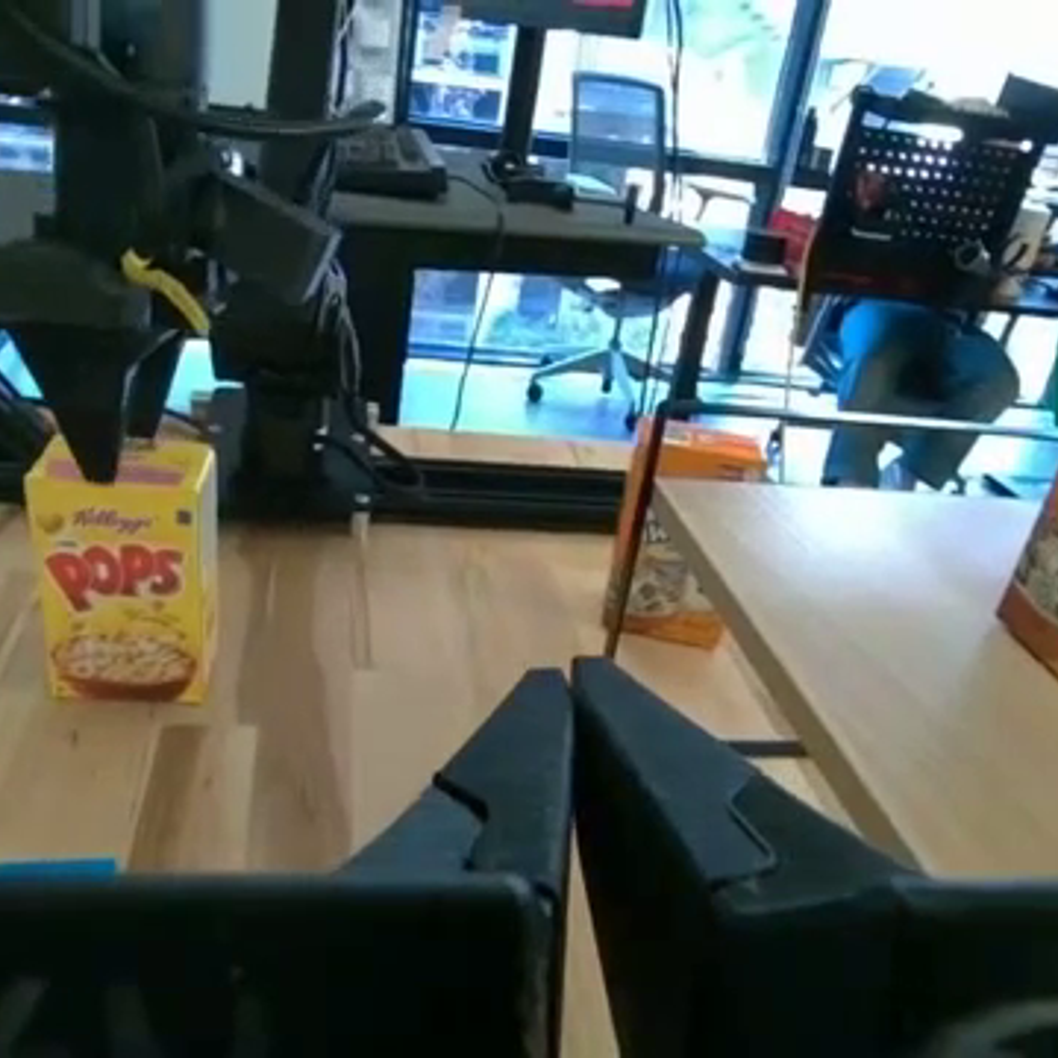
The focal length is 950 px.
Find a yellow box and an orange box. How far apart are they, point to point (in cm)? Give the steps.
Yellow box: pixel (124, 533), depth ≈ 41.9 cm
Orange box: pixel (674, 615), depth ≈ 56.6 cm
Difference in the image plane ≈ 27.6 cm
Depth difference = 56.6 - 41.9 = 14.7 cm
Total distance = sqrt(difference in the image plane^2 + depth difference^2) = sqrt(27.6^2 + 14.7^2) = 31.3 cm
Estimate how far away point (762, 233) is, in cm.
243.0
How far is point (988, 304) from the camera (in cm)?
240.1
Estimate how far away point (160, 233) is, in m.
0.36
